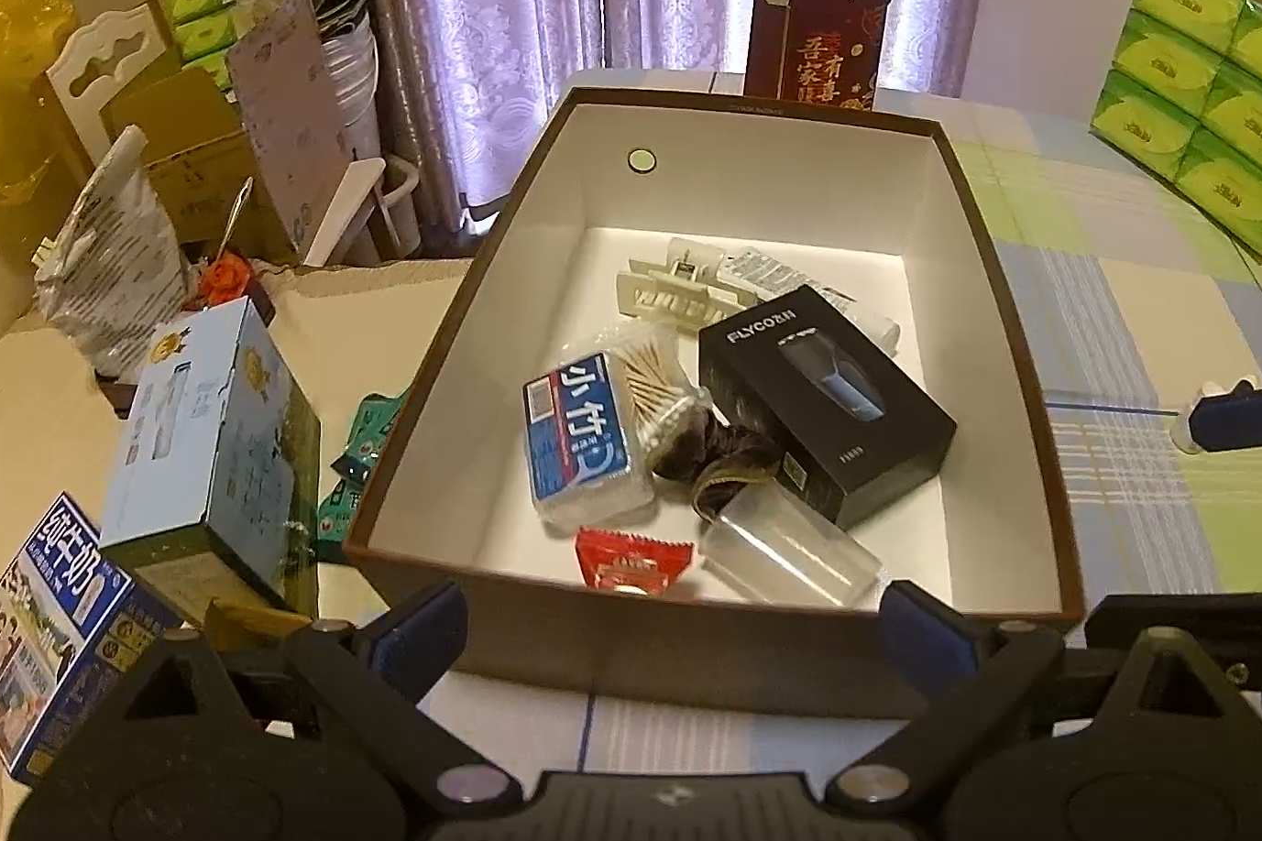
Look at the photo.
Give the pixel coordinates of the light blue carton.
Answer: <213, 432>
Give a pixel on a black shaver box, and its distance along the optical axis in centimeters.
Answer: <827, 405>, 33.5 cm
